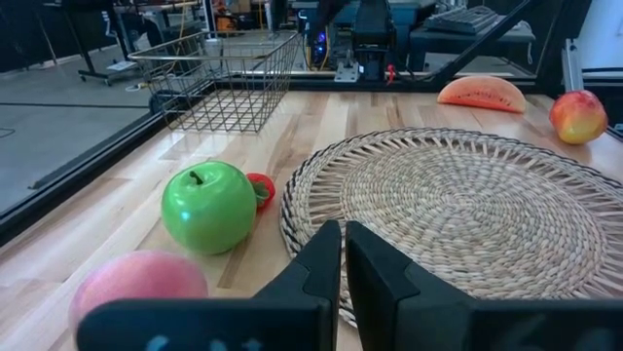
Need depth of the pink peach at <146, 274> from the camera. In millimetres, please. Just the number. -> 173
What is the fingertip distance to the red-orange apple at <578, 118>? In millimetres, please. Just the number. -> 438
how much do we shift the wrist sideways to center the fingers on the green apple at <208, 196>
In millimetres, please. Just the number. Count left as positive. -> 90
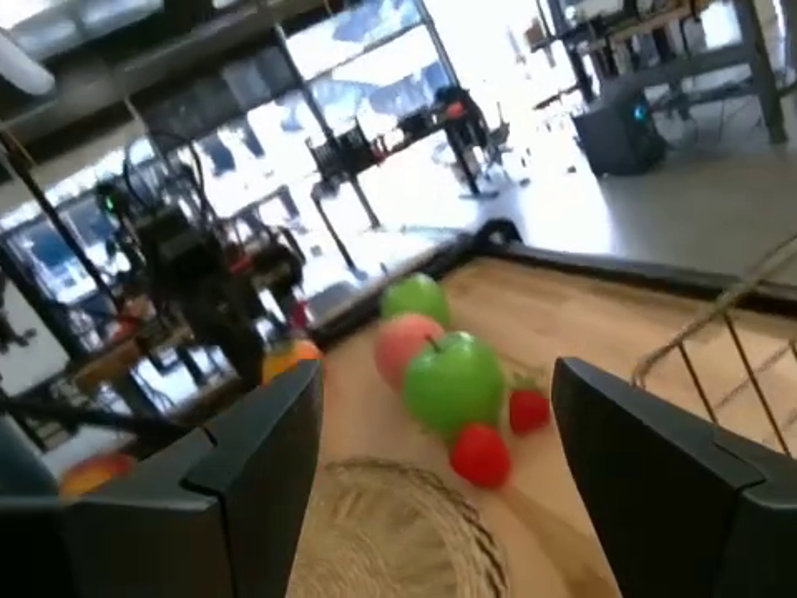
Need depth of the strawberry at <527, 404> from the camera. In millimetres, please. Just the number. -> 413
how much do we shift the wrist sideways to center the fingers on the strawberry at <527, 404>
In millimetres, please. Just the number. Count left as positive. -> -84
